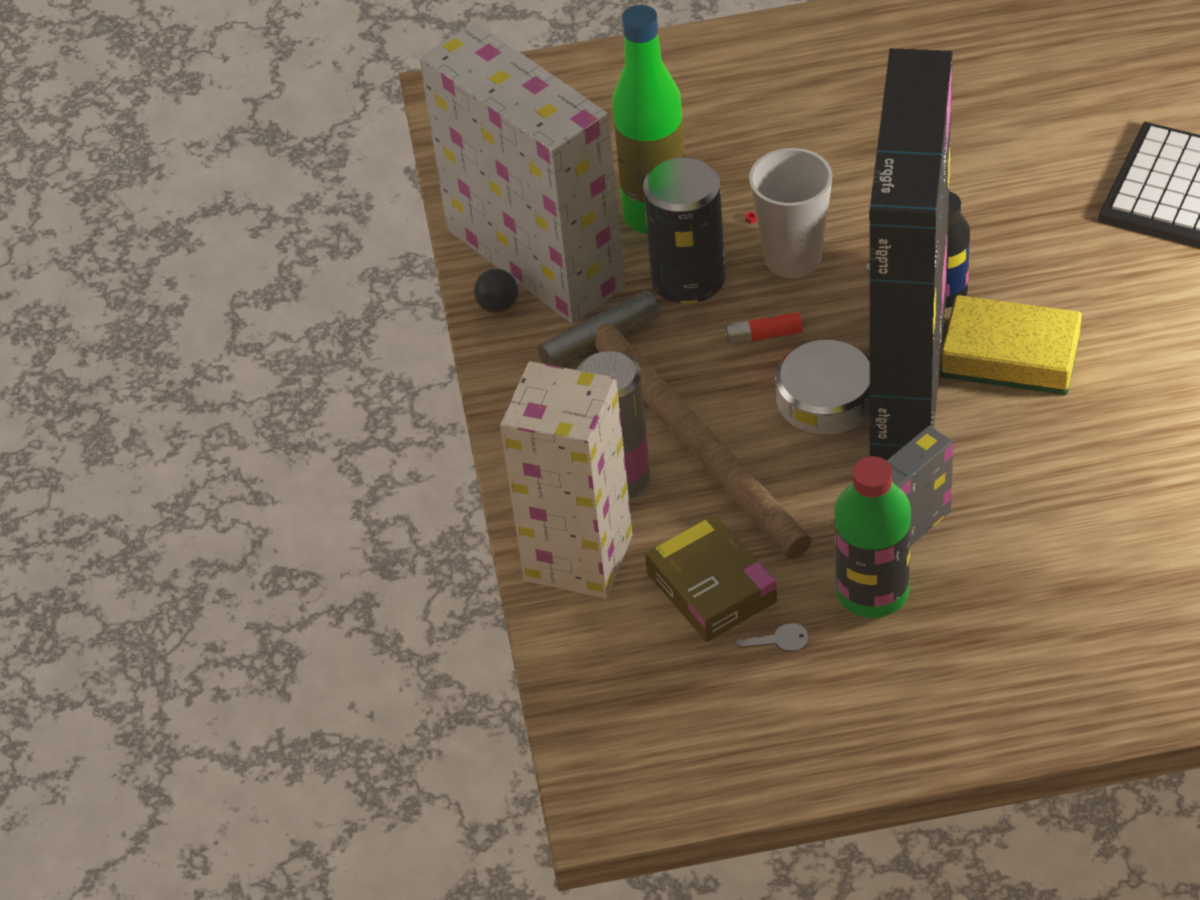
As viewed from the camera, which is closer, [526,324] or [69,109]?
[526,324]

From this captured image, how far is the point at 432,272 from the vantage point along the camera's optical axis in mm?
3469

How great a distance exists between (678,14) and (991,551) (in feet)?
5.512

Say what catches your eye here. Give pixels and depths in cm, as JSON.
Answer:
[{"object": "box", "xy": [567, 478], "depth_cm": 212.8}]

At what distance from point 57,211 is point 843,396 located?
1.596m

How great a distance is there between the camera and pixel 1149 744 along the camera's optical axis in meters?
2.101

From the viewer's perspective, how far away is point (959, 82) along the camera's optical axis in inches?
102.52

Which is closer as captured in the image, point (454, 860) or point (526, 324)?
point (526, 324)

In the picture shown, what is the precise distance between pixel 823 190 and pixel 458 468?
975mm

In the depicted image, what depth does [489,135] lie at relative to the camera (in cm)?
235.0

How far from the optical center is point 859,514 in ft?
6.954

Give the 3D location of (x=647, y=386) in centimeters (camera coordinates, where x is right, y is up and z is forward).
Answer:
(4.0, 5.4, 234.8)

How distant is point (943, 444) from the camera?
2195 millimetres

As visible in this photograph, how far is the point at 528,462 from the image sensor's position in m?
2.128

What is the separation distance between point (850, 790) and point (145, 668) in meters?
1.219

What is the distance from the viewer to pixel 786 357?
2.343m

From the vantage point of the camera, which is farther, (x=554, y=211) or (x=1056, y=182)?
(x=1056, y=182)

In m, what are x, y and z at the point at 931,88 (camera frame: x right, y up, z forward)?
(0.259, 0.283, 2.163)
